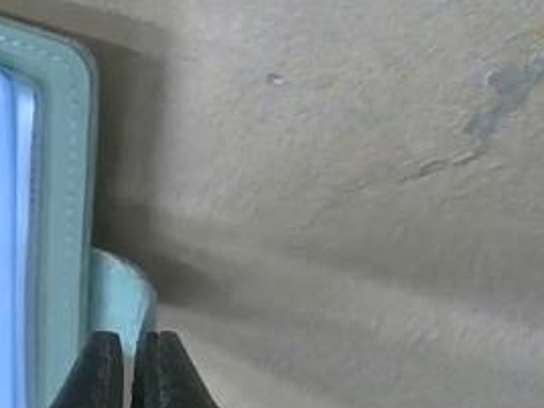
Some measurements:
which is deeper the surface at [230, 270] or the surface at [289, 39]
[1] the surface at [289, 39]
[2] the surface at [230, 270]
[2]
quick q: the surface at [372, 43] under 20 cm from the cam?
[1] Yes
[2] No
[1]
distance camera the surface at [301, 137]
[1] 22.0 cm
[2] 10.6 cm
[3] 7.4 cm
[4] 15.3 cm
[4]
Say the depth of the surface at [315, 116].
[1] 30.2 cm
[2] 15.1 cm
[2]
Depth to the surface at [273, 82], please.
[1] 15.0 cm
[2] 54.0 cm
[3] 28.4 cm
[1]
